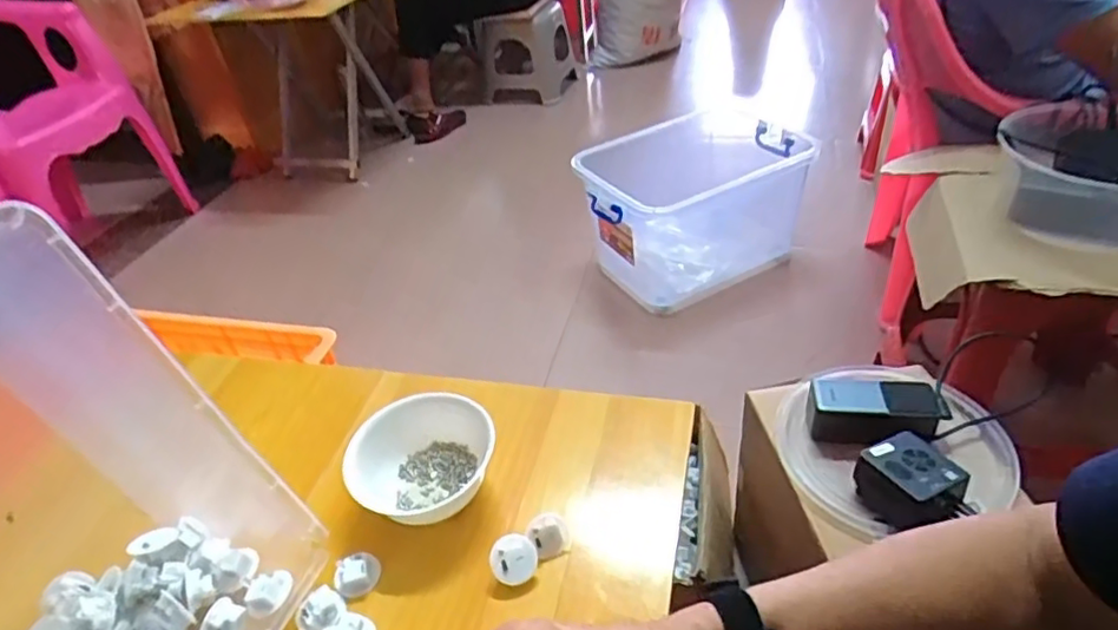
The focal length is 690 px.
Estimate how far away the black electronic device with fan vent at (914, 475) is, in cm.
71.2
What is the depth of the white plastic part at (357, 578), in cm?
50.4
